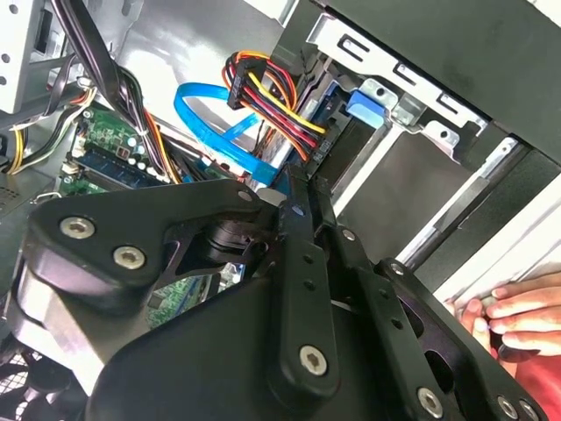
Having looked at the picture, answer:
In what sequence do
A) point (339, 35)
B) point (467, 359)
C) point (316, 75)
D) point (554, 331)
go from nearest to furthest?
point (467, 359) < point (339, 35) < point (316, 75) < point (554, 331)

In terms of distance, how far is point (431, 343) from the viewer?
103 millimetres

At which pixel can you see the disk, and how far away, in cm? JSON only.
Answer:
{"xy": [367, 107], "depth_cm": 14.9}

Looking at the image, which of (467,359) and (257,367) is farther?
(467,359)

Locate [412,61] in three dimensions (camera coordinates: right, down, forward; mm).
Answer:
(50, -55, 129)

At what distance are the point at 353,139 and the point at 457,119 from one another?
0.146 feet

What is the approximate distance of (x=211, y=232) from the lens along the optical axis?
11.0cm

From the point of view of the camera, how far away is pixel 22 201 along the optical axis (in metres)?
0.301

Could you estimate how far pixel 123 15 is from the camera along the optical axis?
22.5 centimetres

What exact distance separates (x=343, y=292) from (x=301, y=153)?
0.253 ft

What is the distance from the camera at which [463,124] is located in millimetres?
144

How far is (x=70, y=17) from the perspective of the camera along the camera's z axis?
164 mm

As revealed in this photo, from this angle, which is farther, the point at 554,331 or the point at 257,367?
the point at 554,331

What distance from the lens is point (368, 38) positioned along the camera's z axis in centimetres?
12.9

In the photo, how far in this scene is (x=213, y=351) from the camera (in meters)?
0.067

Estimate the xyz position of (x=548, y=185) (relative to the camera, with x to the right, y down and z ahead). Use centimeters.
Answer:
(11.8, -1.0, 15.0)

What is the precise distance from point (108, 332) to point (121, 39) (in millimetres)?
225

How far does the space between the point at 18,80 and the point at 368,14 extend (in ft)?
0.477
